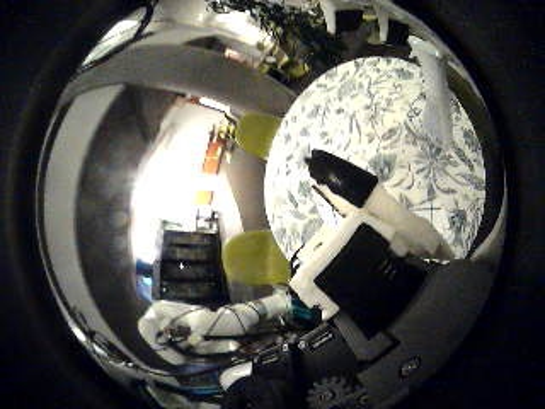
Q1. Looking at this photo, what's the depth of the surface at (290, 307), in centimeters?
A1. 50.6 centimeters.

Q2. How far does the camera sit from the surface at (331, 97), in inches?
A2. 16.4 inches.

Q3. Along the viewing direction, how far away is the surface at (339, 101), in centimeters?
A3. 38.3 centimeters.

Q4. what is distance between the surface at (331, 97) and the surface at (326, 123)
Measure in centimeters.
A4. 13.3 centimeters.

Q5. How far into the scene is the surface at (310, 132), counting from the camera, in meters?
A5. 0.499 meters.

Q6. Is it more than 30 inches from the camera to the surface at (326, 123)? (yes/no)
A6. No.

